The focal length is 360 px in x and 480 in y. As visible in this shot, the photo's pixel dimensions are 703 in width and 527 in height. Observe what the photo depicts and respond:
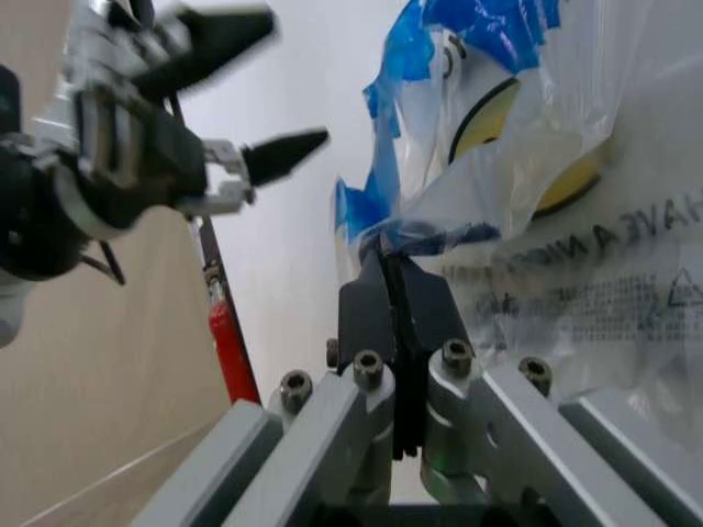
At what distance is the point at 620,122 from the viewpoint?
0.26 m

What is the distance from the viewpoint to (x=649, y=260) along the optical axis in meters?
0.27

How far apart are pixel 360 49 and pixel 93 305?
6.302 ft

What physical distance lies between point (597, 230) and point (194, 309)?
2.05m

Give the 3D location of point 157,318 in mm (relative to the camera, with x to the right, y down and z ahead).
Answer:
(-1030, 211, 1935)

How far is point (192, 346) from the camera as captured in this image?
2.01 metres

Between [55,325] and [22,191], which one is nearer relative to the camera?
[22,191]

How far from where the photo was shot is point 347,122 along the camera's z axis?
1.626 ft

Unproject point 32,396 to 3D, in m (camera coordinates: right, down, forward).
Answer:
(-1.497, 0.463, 1.689)

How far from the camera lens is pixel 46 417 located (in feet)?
5.60

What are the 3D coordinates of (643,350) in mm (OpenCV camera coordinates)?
(240, 51, 287)

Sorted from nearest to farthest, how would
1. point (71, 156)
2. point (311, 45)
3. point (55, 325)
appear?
point (71, 156)
point (311, 45)
point (55, 325)

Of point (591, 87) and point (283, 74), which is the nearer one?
point (591, 87)

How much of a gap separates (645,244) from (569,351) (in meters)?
0.09

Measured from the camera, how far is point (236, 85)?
2.259 ft

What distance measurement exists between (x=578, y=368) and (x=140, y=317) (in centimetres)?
205.7

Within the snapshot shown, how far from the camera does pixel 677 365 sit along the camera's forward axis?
0.27 m

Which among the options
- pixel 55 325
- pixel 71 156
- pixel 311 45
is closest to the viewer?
pixel 71 156

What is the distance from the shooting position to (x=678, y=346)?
270mm

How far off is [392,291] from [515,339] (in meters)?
0.28

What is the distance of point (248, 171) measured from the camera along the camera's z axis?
25.3cm

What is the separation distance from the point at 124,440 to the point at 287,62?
6.199 feet
